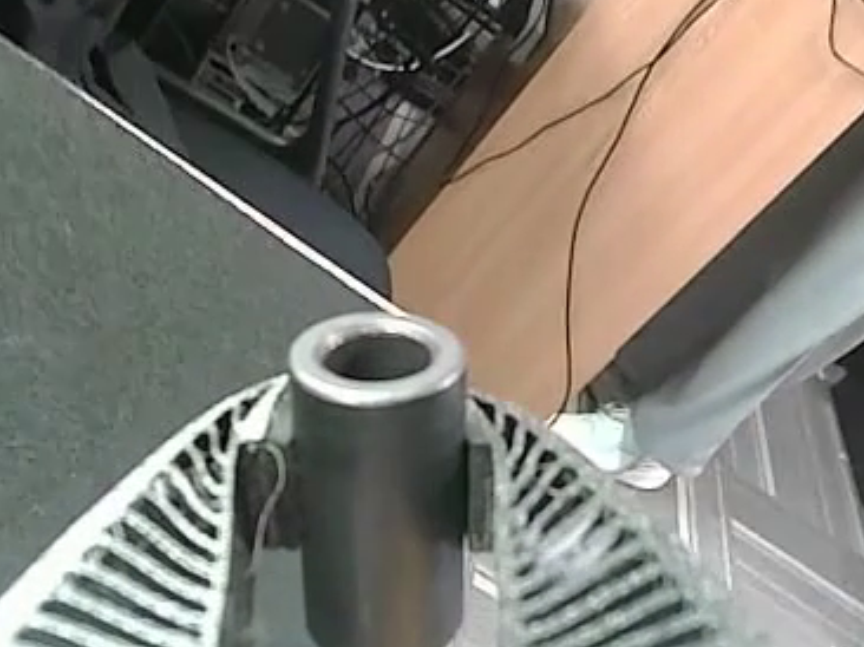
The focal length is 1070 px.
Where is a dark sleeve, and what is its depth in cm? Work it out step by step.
Location: (381, 570)
Opposite edges: (286, 488), (466, 491)
Apparent span = √((466 - 286)² + (491 - 488)²) = 180 px
Actual span ≈ 2.0 cm
Depth = focal length × actual span / apparent span = 1070 × 2.0 / 180 = 11.9 cm
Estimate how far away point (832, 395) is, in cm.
263.6
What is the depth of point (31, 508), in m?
0.255
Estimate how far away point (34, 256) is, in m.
0.306
